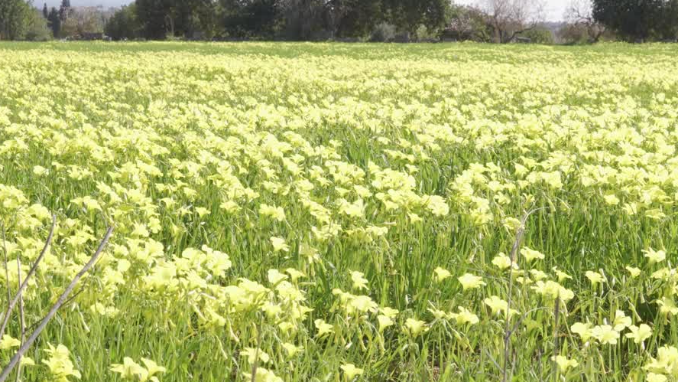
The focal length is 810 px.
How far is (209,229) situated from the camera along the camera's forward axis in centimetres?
475

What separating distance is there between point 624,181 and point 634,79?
1299 cm

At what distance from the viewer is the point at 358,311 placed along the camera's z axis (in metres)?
2.85

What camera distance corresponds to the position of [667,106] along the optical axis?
10.2m

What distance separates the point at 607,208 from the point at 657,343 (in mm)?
1555

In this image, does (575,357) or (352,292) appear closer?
(575,357)

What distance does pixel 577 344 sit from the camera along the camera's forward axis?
340 centimetres

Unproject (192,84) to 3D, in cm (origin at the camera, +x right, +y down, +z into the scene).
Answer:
(-277, -200, 1519)

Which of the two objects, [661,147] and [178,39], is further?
[178,39]

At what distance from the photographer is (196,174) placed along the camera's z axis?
497cm

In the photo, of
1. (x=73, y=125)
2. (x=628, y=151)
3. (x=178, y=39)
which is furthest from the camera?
(x=178, y=39)

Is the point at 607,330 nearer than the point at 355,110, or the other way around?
the point at 607,330

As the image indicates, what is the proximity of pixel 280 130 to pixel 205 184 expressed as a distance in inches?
134

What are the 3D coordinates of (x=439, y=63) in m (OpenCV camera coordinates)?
(2.94, -3.75, 23.74)

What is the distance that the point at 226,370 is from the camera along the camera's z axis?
2692mm

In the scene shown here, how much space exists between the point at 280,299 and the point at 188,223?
76.2 inches

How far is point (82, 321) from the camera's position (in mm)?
2803

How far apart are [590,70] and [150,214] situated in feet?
58.5

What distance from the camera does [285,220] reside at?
417 centimetres

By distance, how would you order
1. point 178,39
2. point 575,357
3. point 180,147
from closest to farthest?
point 575,357 → point 180,147 → point 178,39

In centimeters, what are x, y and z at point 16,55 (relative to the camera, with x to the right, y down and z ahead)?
(-1055, -442, 2632)

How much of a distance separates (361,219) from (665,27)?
7319cm

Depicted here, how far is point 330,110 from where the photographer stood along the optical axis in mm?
9459
